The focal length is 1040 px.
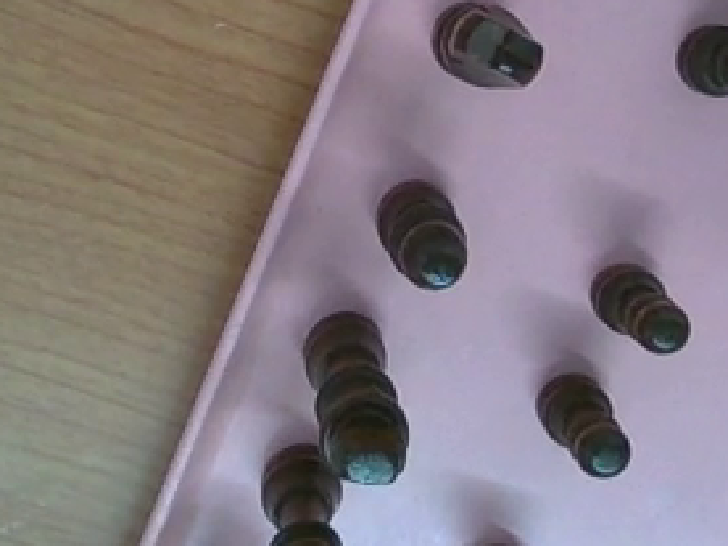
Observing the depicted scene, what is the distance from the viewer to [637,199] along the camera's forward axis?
0.22m

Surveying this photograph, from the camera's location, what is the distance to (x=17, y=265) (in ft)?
0.72

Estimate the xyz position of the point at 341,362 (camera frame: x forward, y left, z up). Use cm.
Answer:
(20.6, 0.4, -1.7)

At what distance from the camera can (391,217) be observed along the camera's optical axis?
212mm

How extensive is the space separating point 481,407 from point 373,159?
6.1cm

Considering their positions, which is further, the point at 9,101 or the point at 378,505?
the point at 378,505

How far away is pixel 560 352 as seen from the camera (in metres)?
0.23

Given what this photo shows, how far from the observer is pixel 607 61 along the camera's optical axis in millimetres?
216

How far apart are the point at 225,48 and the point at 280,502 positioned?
0.09m

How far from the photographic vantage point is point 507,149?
0.22m

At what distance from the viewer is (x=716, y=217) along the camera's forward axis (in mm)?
227

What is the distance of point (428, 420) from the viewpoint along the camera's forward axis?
23.4 centimetres

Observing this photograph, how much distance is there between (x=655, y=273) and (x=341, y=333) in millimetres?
72

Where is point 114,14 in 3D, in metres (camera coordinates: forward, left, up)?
(0.208, 0.051, 0.052)

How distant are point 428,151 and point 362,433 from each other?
0.07m

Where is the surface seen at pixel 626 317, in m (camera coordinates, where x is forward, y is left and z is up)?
(0.215, -0.055, -0.009)

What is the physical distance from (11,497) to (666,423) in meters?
0.15

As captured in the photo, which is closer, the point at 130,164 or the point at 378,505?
the point at 130,164

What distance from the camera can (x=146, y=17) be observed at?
208 mm

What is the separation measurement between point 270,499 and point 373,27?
3.95 inches

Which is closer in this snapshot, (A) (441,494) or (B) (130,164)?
(B) (130,164)
